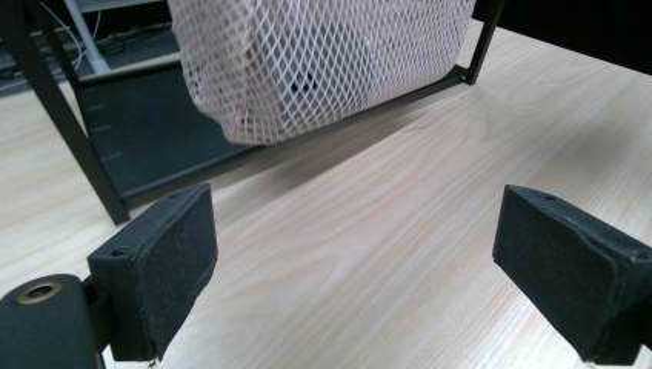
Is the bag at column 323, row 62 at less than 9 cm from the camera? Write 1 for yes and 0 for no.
0
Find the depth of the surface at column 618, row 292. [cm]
6.0 cm
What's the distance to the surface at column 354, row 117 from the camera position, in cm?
34.0 cm
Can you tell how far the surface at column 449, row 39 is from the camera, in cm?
28.7 cm
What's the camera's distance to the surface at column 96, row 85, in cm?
34.6 cm
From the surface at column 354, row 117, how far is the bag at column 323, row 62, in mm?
136 mm
